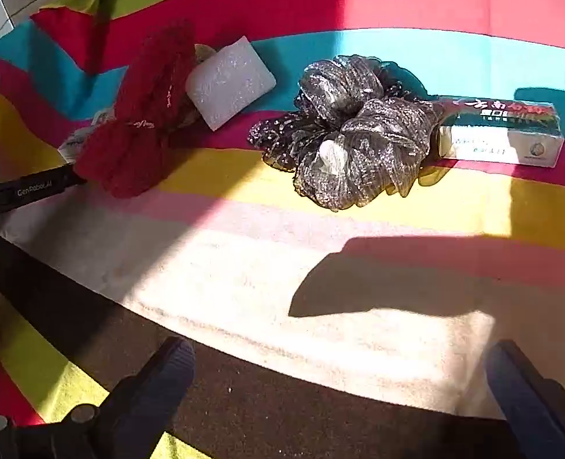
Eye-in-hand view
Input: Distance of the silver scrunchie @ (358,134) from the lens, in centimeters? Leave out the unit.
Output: 16.2
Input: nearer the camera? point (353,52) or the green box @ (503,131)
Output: green box @ (503,131)
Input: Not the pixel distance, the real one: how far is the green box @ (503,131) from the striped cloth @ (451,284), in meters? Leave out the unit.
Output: 0.091
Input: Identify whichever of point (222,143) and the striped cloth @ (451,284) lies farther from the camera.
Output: point (222,143)
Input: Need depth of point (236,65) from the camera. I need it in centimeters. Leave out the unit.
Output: 24.0
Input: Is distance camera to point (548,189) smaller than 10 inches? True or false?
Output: True
